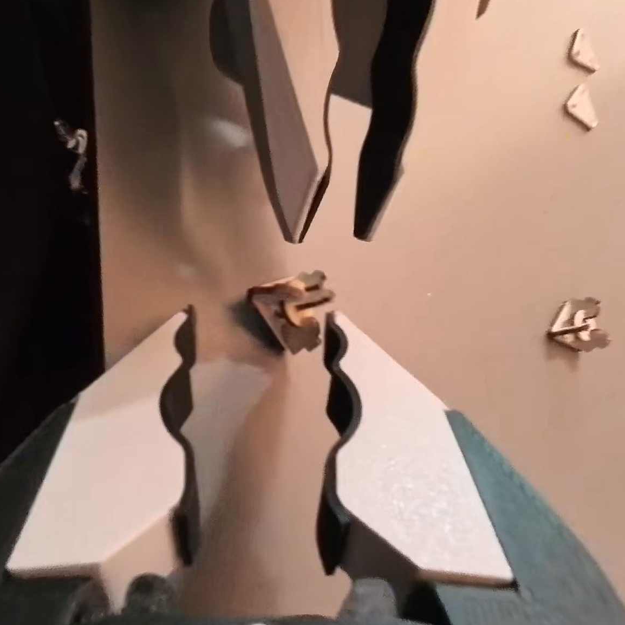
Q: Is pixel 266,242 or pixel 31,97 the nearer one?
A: pixel 31,97
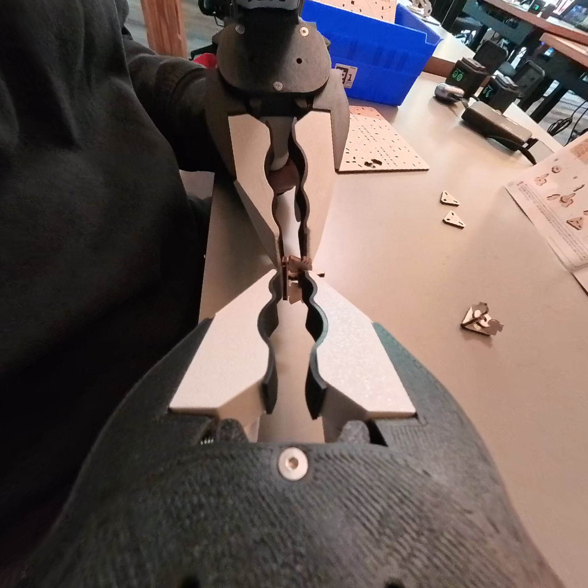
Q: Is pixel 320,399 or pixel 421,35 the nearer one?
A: pixel 320,399
